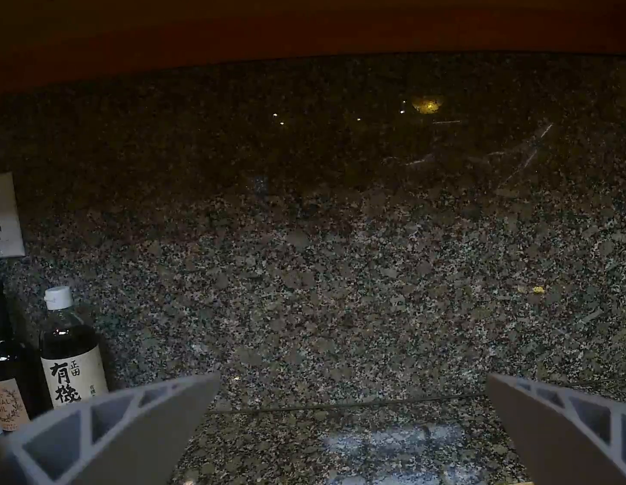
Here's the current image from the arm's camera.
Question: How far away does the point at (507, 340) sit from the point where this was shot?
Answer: 0.536 m

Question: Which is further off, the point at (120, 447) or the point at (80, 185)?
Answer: the point at (80, 185)

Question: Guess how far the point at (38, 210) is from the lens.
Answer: 0.537 m

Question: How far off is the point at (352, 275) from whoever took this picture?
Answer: 0.532 m

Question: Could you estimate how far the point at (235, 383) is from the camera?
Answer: 0.561 m

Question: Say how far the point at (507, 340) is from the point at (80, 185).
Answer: 0.596 m

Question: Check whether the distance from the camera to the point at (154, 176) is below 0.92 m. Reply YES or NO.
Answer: YES

